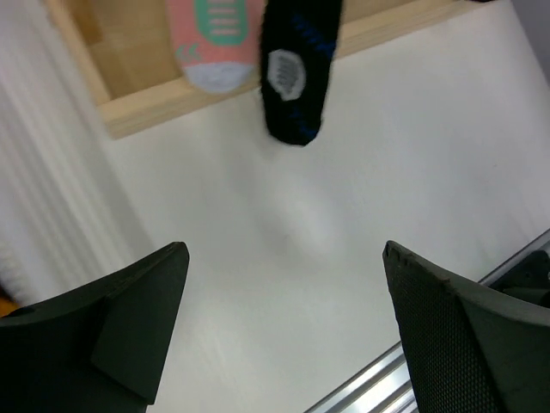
(1) Seen from the wrist camera, if the arm fetches the pink sock at column 215, row 32 and brings it back to the gripper's starting point, is the trip out a move to the left?
Solution: yes
(2) If I tell you to grab whichever is farther left in the image, which do you take, the black sock at column 301, row 27 or the pink sock at column 215, row 32?
Solution: the pink sock
